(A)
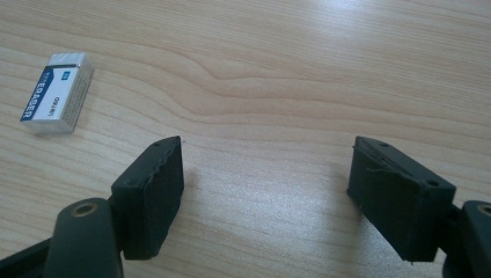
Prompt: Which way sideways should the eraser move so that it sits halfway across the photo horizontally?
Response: right

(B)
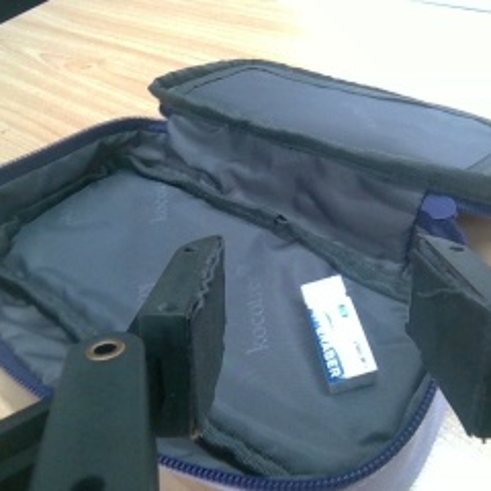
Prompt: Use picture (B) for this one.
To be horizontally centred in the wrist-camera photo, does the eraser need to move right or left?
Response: left

